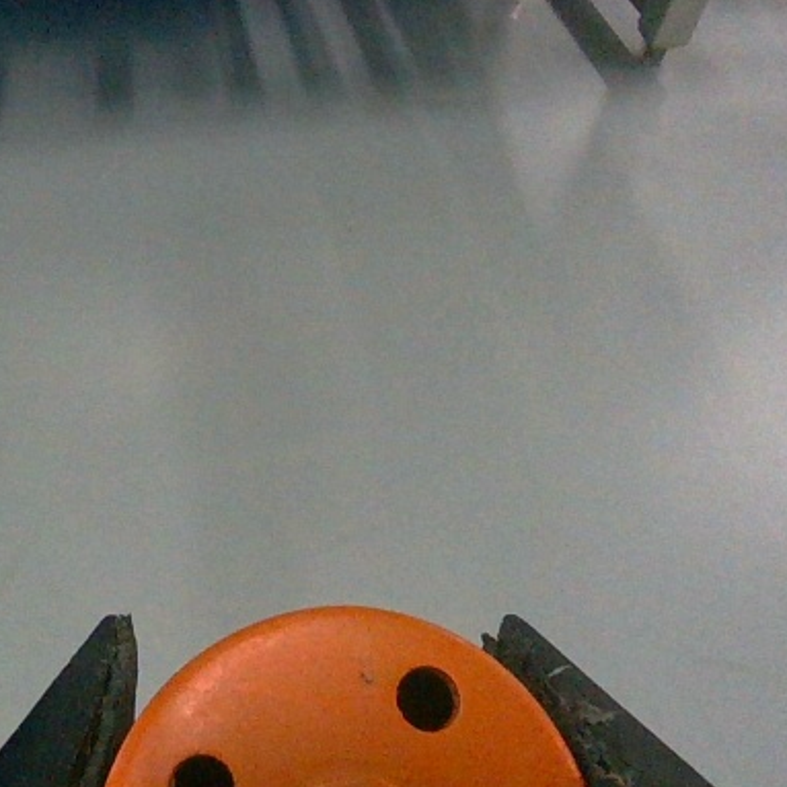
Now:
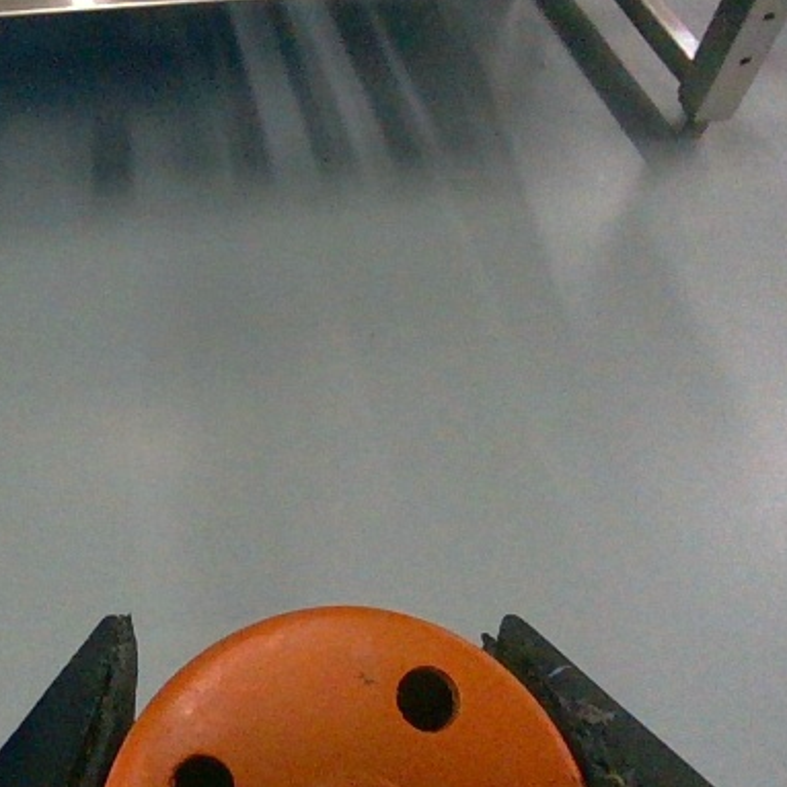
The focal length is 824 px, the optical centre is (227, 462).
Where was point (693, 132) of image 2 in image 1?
[652, 60]
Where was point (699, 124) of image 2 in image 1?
[657, 51]
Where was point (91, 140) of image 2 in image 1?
[95, 66]
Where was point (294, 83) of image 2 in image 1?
[284, 15]
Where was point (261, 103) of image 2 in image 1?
[253, 34]
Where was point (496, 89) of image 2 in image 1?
[472, 22]
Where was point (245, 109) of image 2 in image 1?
[238, 39]
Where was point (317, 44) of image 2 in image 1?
out of view
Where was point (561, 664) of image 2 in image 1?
on the gripper
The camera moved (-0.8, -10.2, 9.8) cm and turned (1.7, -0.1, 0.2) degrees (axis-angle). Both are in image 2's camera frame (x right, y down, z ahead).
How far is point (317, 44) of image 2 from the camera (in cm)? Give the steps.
Match in image 1: out of view, so can't triangulate
Estimated depth: about 119.6 cm
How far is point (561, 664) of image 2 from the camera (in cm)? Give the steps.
Match in image 1: it moves with the camera, so can't triangulate
Estimated depth: about 8.5 cm
